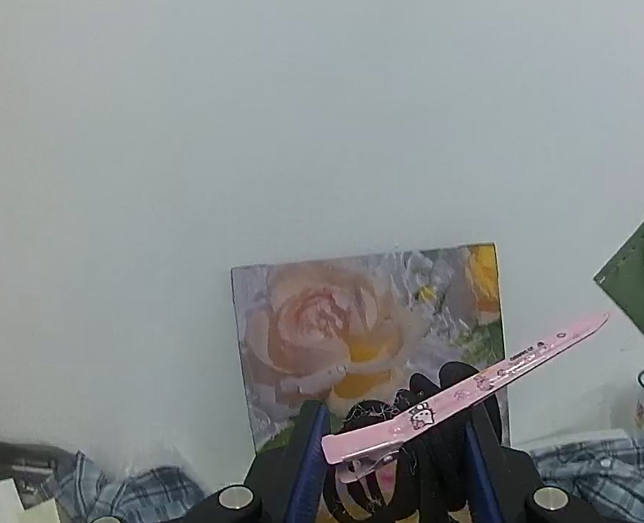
The spot at (x=478, y=429) or the spot at (x=582, y=299): which one is nearer the camera?
(a) the spot at (x=582, y=299)
(b) the spot at (x=478, y=429)
b
The spot at (x=582, y=44) or the spot at (x=562, y=423): which one is nearer the camera?
(a) the spot at (x=562, y=423)
(b) the spot at (x=582, y=44)
b
Distance of the spot at (x=484, y=311) from the lens?
(a) 293 millimetres
(b) 477 millimetres
b
Please give distance of the spot at (x=484, y=311) from the spot at (x=582, y=44).
(a) 392 millimetres
(b) 84 millimetres
(c) 39 millimetres
(d) 181 millimetres
a
Distance of the spot at (x=612, y=31) from camera < 200 millimetres?
(a) Yes
(b) No
b
Work out how far the spot at (x=404, y=274) is from the camera's viewpoint.
(a) 225 millimetres
(b) 482 millimetres
(c) 105 millimetres
(d) 1031 millimetres
b
Measure the straight-line distance from the spot at (x=404, y=274) to the spot at (x=582, y=299).
(a) 469 millimetres
(b) 264 millimetres
b
Work out how far the spot at (x=562, y=423) is from the spot at (x=478, y=429).
(a) 1014 millimetres
(b) 587 millimetres
b
